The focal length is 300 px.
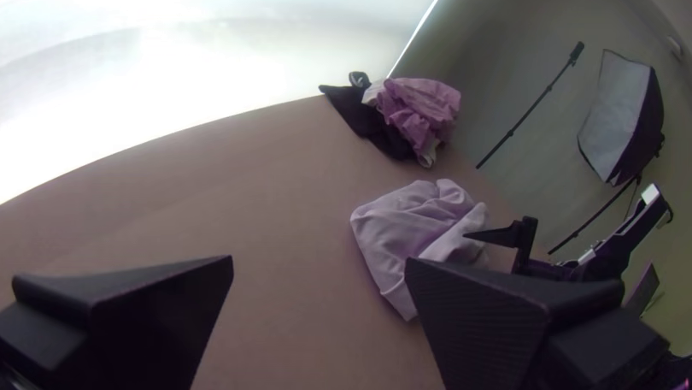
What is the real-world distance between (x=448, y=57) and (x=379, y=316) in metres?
1.73

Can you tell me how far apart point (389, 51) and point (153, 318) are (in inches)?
43.28

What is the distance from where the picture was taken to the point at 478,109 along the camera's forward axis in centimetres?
183.7

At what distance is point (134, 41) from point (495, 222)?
83.4 centimetres

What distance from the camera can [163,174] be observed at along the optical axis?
0.34m

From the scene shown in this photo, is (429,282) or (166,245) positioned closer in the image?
(429,282)

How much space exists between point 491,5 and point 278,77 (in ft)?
5.25

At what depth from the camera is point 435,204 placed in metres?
0.49

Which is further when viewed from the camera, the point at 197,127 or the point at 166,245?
the point at 197,127

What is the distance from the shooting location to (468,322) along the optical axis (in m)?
0.07

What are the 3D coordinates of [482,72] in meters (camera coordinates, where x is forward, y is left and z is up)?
(1.712, -0.935, 0.810)

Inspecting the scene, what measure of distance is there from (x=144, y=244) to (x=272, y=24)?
48.5 cm

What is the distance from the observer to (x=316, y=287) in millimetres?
351

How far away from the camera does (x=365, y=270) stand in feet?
1.32

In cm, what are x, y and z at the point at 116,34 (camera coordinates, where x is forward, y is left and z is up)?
(28.6, 33.2, 23.8)

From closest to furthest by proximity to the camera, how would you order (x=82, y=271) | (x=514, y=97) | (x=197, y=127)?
(x=82, y=271) → (x=197, y=127) → (x=514, y=97)

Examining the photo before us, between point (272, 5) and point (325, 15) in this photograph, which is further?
point (325, 15)

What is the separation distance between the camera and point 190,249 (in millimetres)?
302

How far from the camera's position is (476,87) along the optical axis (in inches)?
70.34

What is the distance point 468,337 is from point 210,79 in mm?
596

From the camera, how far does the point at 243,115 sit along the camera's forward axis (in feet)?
1.58

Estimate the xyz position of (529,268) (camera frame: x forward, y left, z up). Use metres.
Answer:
(0.327, -0.244, -0.097)

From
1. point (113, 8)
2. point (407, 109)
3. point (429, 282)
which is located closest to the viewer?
point (429, 282)
